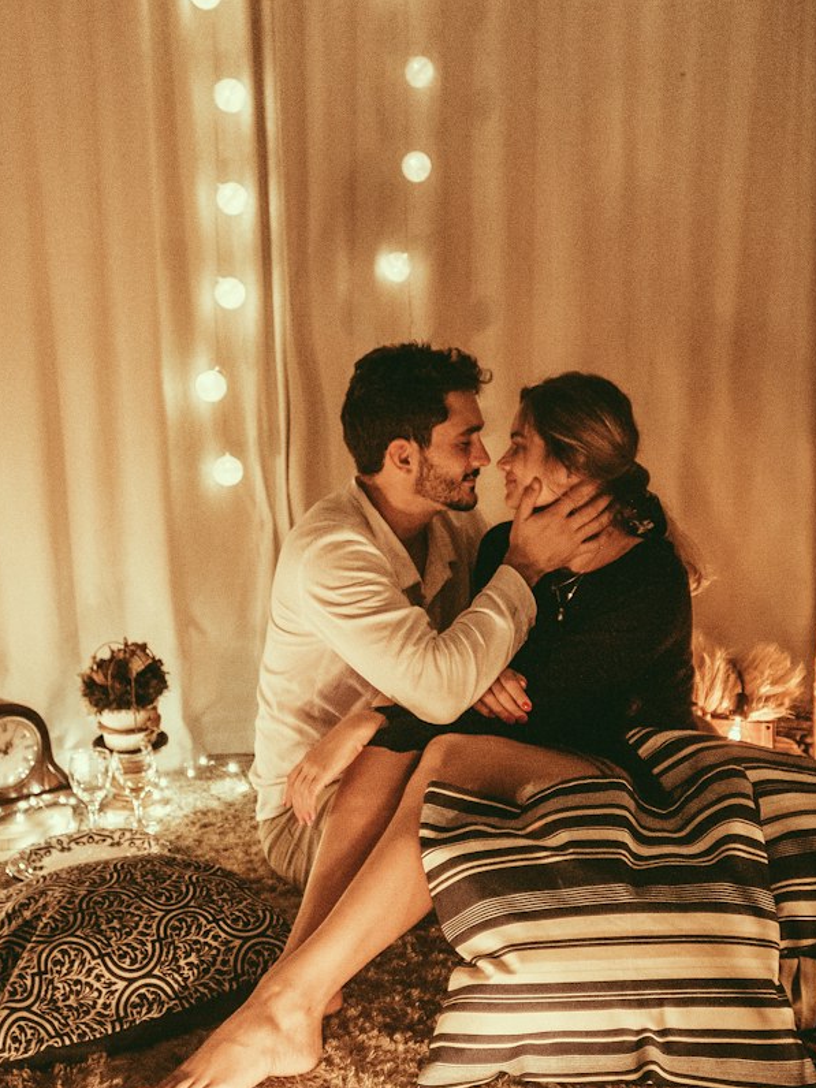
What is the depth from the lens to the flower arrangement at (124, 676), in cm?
246.7
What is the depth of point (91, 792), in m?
2.63
